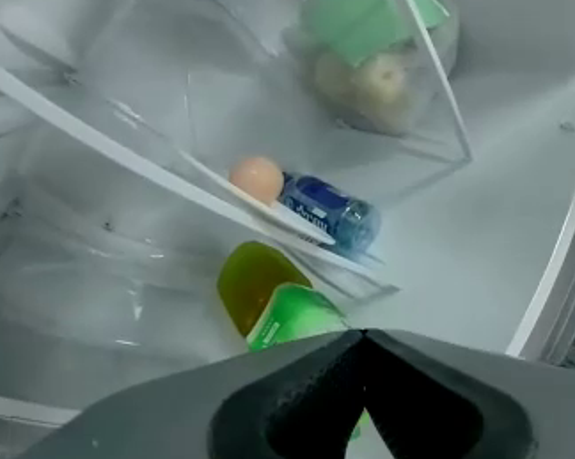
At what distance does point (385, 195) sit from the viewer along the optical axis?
1.224 ft

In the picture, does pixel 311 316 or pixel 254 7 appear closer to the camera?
pixel 311 316

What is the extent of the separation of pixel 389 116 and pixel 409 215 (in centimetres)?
15.3

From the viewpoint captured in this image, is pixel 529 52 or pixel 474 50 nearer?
pixel 529 52

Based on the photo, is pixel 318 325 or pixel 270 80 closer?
pixel 318 325

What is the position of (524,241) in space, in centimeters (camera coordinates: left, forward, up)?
(-25.9, 22.2, -2.1)

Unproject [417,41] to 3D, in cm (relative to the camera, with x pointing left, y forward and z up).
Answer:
(-10.4, 17.7, 16.4)

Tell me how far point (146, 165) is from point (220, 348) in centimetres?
48.8

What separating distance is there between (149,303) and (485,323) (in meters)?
0.484

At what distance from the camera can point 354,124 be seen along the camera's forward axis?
0.447 meters

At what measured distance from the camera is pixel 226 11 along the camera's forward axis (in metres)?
0.318

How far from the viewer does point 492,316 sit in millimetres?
230

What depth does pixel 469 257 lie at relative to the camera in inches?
10.44

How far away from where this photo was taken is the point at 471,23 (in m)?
0.273

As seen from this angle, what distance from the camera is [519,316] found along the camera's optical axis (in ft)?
0.686

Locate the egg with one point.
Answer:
(258, 176)

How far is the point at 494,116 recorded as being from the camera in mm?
279

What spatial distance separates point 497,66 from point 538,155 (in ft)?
0.605
